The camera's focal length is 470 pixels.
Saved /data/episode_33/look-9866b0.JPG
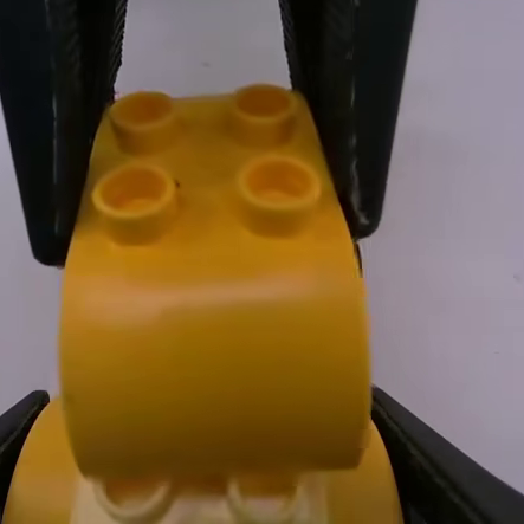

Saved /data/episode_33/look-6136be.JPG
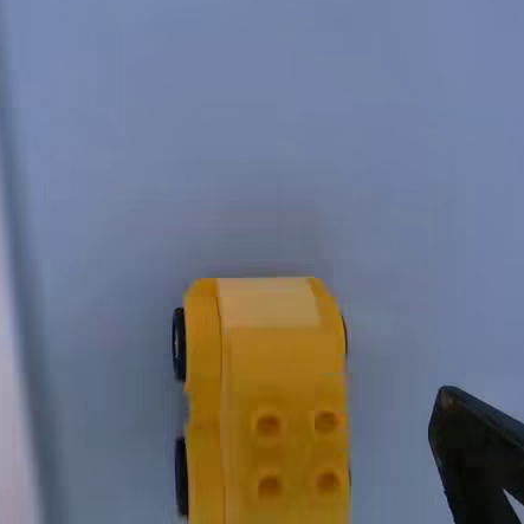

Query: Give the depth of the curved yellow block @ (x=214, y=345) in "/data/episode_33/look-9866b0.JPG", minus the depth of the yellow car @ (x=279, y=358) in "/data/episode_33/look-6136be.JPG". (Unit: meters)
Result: -0.078 m
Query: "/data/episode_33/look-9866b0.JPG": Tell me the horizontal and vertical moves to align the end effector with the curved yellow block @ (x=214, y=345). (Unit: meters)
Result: right: 0.001 m, up: 0.040 m
